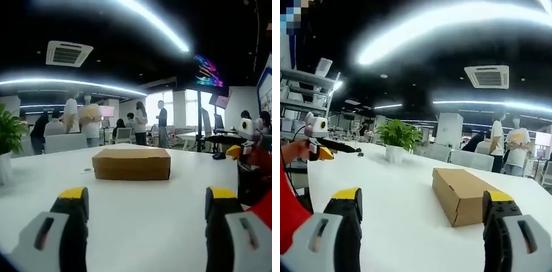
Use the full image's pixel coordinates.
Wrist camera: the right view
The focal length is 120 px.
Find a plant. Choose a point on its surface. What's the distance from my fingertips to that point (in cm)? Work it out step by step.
Where the fingertips would meet: pixel (427, 187), depth: about 12.8 cm
Plant: pixel (398, 139), depth: about 82.9 cm
Ahead = object depth - fingertip depth = 82.9 - 12.8 = 70.1 cm
Right of the fingertips: about -14.3 cm
Down from the fingertips: about -4.8 cm
Distance = sqrt(ahead^2 + right^2 + down^2) = sqrt(70.1^2 + (-14.3)^2 + (-4.8)^2) = 71.7 cm
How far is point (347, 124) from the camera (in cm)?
496.8
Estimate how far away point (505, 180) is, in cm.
64.3
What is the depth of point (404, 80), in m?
3.091
